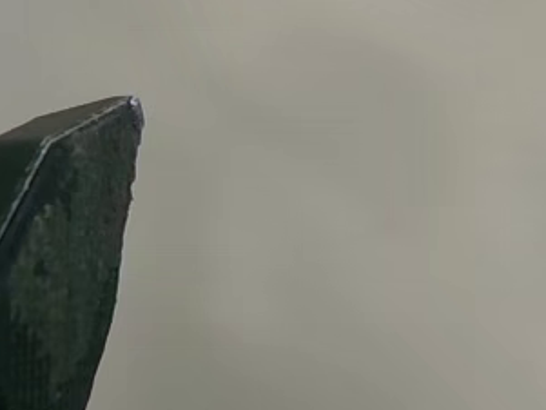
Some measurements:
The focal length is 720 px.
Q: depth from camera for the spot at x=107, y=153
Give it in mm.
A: 89 mm.
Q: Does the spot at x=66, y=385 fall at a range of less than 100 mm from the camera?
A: Yep.
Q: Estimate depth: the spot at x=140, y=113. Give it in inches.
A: 4.0 in.
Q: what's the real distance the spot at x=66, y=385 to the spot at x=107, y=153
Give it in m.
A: 0.028 m.
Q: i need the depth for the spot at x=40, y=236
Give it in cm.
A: 6.9 cm.
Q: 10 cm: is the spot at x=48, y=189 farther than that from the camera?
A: Nope.
